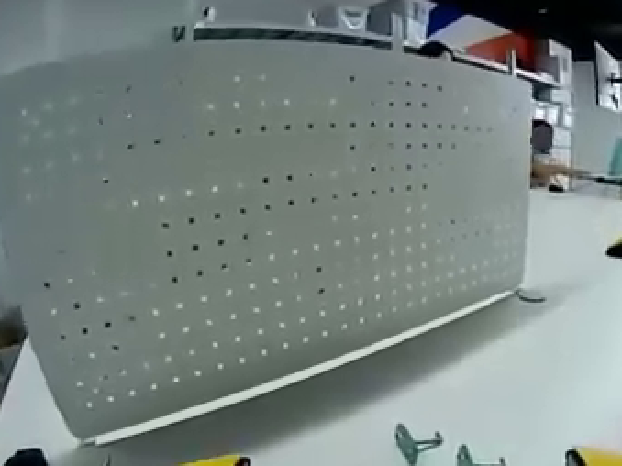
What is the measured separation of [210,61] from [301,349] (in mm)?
321

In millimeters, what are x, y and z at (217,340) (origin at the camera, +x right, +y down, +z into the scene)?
(-101, 107, 387)

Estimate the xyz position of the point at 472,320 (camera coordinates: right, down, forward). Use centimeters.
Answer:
(23.9, 13.0, 53.5)

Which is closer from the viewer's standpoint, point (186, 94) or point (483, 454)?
point (483, 454)

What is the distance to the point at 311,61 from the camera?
1.242ft

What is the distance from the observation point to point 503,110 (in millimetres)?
518

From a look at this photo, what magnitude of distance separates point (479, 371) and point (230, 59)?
1.422ft

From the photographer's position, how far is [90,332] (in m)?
0.326

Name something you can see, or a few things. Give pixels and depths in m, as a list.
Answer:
- white table [549, 356]: 0.405 m

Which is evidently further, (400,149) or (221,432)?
(400,149)

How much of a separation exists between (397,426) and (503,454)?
0.333ft

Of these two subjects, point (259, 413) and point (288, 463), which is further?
point (259, 413)

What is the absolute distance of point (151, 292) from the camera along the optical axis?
350 millimetres

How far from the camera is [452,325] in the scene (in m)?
0.524

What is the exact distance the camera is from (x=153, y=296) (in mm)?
352

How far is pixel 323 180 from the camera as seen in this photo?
412 millimetres

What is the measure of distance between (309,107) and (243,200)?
4.54 inches

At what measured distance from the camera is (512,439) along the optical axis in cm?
28.6
